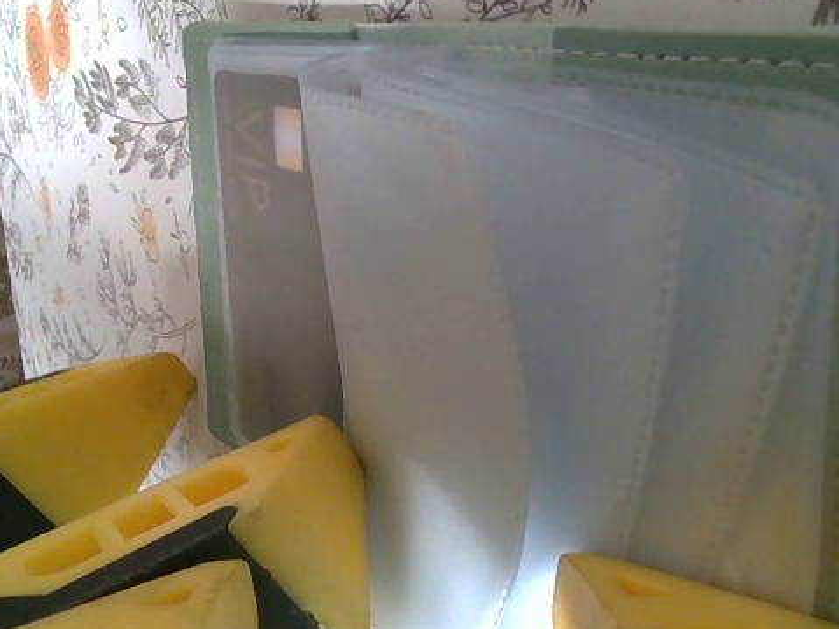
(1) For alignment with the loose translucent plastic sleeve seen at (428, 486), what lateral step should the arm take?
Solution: 0.004 m to the right
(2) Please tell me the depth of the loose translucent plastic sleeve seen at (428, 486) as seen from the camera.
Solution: ~0.115 m
